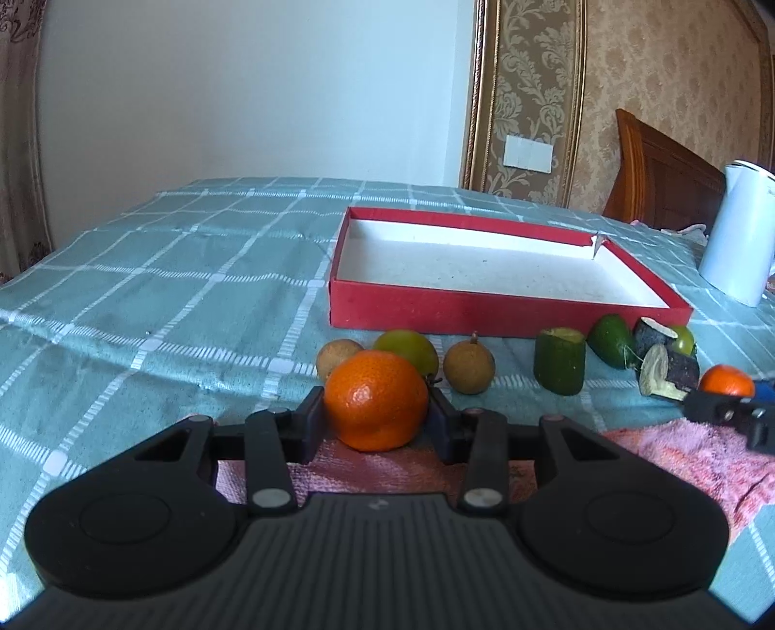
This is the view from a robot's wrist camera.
Input: Image question: is the brown round fruit seen at x=332, y=351 up or down from the pink towel seen at x=340, y=466?
Output: up
Input: Is the orange seen at x=375, y=399 under 20 mm wide?
Output: Nope
Input: The spot occupied by the orange seen at x=375, y=399 is where the pink towel seen at x=340, y=466 needs to end up; what move in the camera's left/right, up/down and forward/back directions gets it there? In mm, please. No need to be exact.
Output: right by 13, then up by 27, then forward by 3
